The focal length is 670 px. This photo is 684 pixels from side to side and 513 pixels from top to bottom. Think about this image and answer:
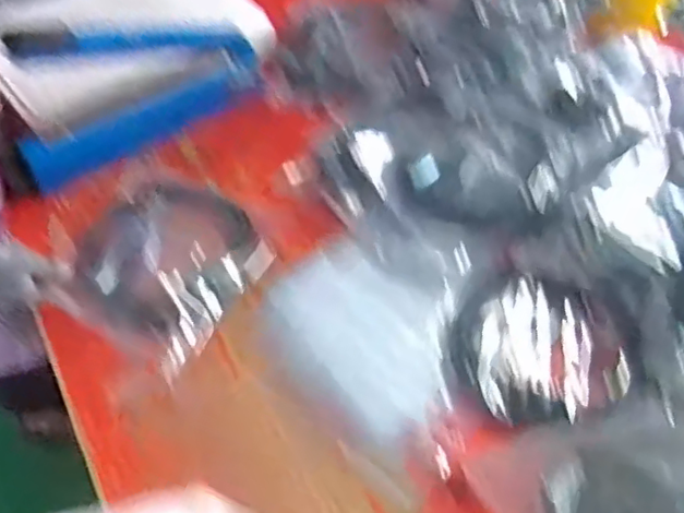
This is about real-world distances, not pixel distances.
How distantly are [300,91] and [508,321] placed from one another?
1.703 feet

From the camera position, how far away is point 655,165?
2.861ft

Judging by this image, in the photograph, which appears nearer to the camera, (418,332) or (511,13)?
(418,332)

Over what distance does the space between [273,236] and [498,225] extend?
0.318m

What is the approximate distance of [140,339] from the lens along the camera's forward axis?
0.842 meters

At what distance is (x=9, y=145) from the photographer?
956mm

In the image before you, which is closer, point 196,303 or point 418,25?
point 196,303

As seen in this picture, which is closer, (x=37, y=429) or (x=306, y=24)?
(x=306, y=24)

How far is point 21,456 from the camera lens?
59.39 inches

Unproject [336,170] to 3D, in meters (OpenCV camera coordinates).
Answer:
(-0.007, -0.123, 0.969)

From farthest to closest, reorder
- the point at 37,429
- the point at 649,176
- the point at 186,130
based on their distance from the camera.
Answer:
1. the point at 37,429
2. the point at 186,130
3. the point at 649,176

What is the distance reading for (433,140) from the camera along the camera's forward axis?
97.3 cm

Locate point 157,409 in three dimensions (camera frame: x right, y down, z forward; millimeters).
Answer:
(-215, 180, 802)

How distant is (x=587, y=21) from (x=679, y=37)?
1.043ft

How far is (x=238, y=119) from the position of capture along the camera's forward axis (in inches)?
42.95

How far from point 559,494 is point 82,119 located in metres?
0.812

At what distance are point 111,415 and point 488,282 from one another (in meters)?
0.493

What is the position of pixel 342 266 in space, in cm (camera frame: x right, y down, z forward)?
(0.0, 1.4, 94.0)

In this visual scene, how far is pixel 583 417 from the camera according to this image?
30.43 inches

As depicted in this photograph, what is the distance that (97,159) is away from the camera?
3.396 feet

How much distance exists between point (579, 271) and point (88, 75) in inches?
28.80

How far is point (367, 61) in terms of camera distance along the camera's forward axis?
44.78 inches

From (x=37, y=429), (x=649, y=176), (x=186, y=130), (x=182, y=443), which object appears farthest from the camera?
(x=37, y=429)
